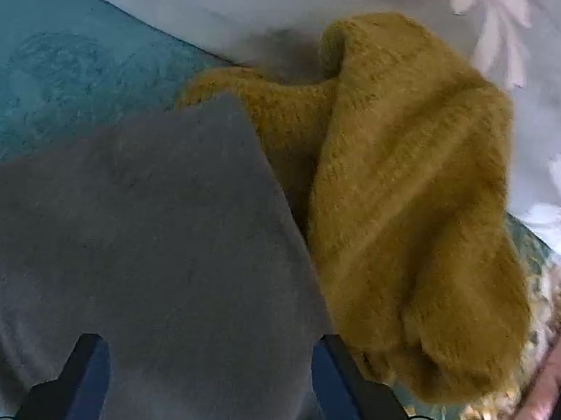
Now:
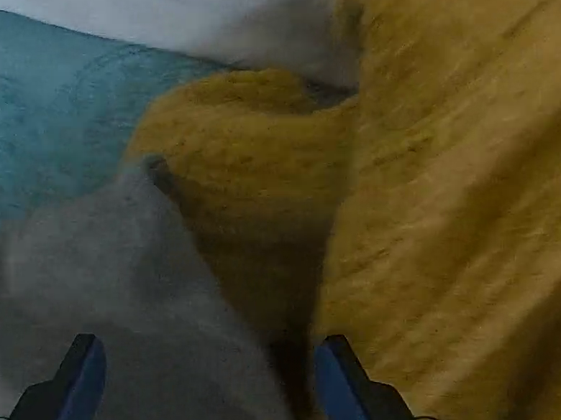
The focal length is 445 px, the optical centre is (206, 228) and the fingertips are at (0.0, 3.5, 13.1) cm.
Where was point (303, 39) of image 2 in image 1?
[281, 56]
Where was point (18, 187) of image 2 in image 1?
[88, 114]
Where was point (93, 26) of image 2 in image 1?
[157, 22]
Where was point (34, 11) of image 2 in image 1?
[120, 2]
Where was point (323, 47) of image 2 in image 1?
[290, 63]
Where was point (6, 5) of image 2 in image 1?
out of view
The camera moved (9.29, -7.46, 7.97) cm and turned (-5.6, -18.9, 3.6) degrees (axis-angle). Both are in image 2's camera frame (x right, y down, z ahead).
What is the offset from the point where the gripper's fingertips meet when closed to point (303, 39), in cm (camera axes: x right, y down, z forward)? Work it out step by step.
Match in image 1: (281, 56)
Lens distortion: noticeable, but triangulation still works here
Without the rotation = (281, 56) rotated by (5.6, 18.9, -3.6) degrees = (440, -31)
Disparity in x = 440 − 303 = 137 px
Pixels from centre = 440 − 206 = 234 px
Depth = (focal length × move right − pixels from centre × move ahead) / disparity = (445 × 9.29 − 234 × 7.97) / 137 = (4134.05 − 1864.98) / 137 = 2269.07 / 137 = 16.6 cm
Right of the camera ≈ 3.9 cm
Down from the camera ≈ -7.7 cm
From the fingertips = (right, down, depth) − fingertips = (3.9, -7.7, 16.6) − (0.0, 3.5, 13.1) = (3.9, -11.2, 3.5) cm
Between the fingers? no
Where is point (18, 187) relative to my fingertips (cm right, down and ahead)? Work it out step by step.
Match in image 1: (88, 114)
Lens distortion: noticeable, but triangulation still works here
Without the rotation = (88, 114) rotated by (5.6, 18.9, -3.6) degrees = (228, 74)
Disparity in x = 228 − 18 = 210 px
Pixels from centre = 228 − 206 = 22 px
Depth = (focal length × move right − pixels from centre × move ahead) / disparity = (445 × 9.29 − 22 × 7.97) / 210 = (4134.05 − 175.34) / 210 = 3958.71 / 210 = 18.9 cm
Right of the camera ≈ -8.6 cm
Down from the camera ≈ -1.9 cm
From the fingertips = (right, down, depth) − fingertips = (-8.6, -1.9, 18.9) − (0.0, 3.5, 13.1) = (-8.6, -5.4, 5.8) cm
Between the fingers? no
